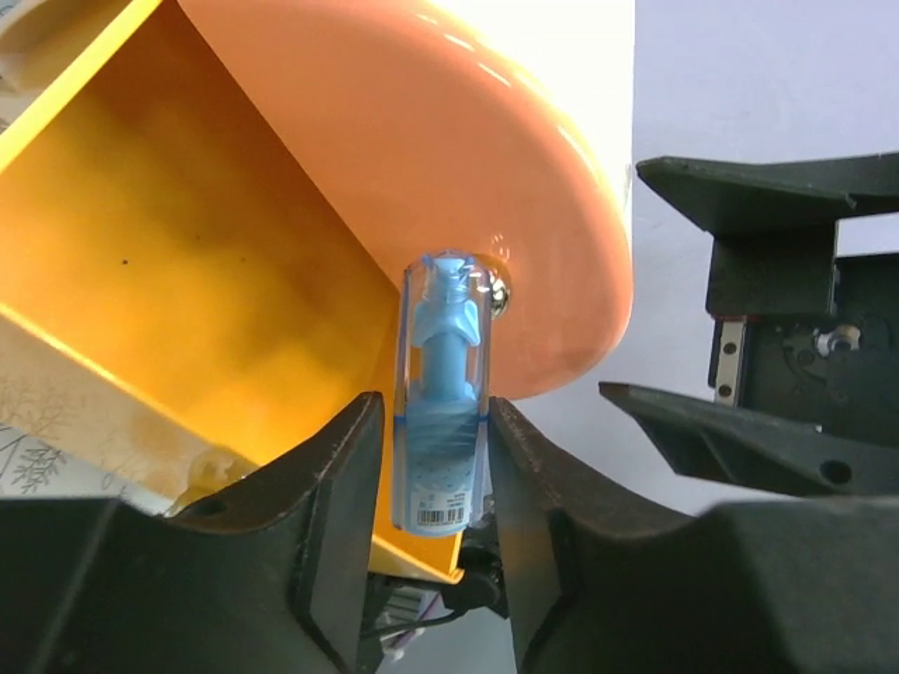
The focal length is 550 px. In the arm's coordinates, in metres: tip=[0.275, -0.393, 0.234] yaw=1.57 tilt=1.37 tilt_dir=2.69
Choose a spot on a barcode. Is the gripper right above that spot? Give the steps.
Barcode: pixel (429, 518)
Where the gripper would land: (158, 417)
Offset right in the picture ~ -0.006 m (measured parallel to the ground, though from here the point appears right of the landing spot)
Offset up in the picture ~ -0.028 m
Picture right, in the arm's axes = (cos(yaw), sin(yaw)) = (cos(1.57), sin(1.57)) = (0.001, 1.000)
Picture up, in the arm's axes = (-sin(yaw), cos(yaw)) = (-1.000, 0.001)
Move = offset right * picture right + offset up * picture up = -0.006 * (0.001, 1.000) + (-0.028) * (-1.000, 0.001) = (0.028, -0.006) m
New position = tip + move = (0.275, -0.393) + (0.028, -0.006) = (0.303, -0.399) m
Length of the move = sqrt(0.028**2 + (-0.006)**2) = 0.029 m
Lined up (within 0.02 m)? 0.029 >= 0.02, so no
